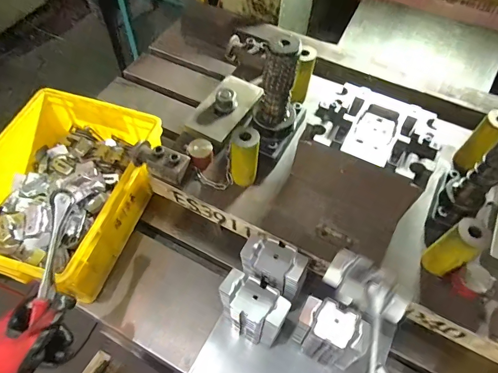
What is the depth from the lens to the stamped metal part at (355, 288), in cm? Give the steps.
Edges: (328, 266), (407, 306)
True size across the view ≈ 10.3 cm
Size in pixels = sqrt((407 - 328)^2 + (306 - 266)^2) = 89 px
Focal length ≈ 350 px
Distance from the camera = focal length * true size / size in pixels = 350 * 10.3 / 89 = 40.5 cm
